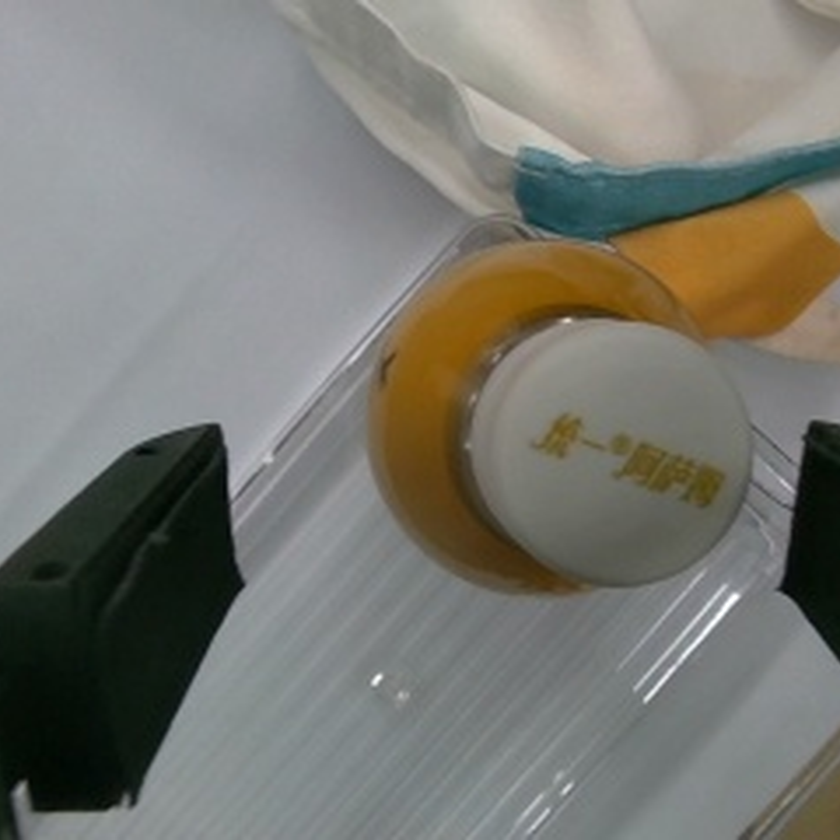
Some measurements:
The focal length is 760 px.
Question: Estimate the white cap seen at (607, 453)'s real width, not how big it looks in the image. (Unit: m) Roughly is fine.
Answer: 0.03 meters

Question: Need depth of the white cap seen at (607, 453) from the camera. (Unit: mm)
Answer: 83 millimeters

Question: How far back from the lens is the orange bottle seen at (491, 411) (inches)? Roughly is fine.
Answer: 3 inches

